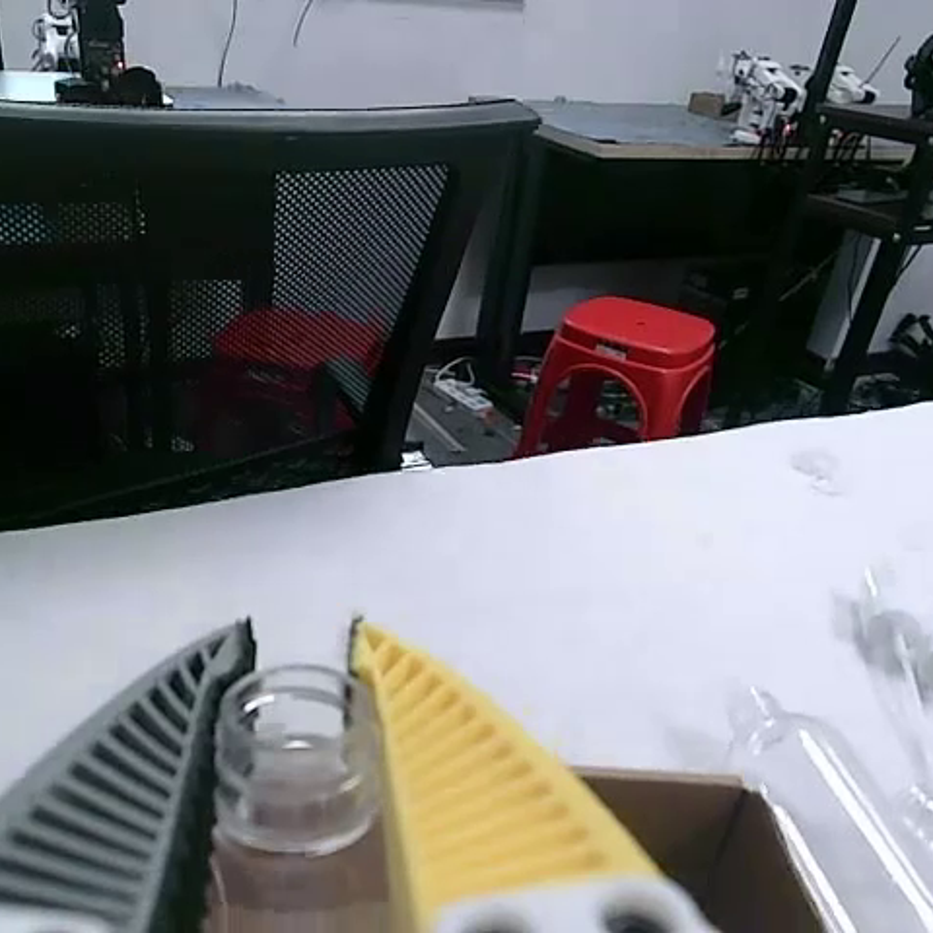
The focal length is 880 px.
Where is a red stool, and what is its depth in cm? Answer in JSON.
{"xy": [619, 372], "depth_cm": 153.1}
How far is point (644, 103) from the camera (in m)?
2.15
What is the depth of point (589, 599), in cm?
41.1
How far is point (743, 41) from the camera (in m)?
2.17
